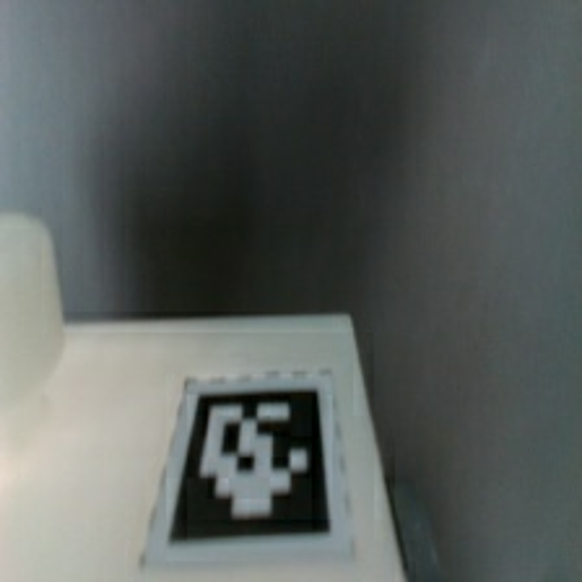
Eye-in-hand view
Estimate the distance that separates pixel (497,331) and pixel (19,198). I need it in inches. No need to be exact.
6 in
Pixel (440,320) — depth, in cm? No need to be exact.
14 cm
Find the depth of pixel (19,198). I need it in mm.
121 mm
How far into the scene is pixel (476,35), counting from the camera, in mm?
116 mm
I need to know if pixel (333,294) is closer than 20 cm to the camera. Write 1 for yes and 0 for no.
1
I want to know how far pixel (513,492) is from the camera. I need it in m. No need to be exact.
0.15 m
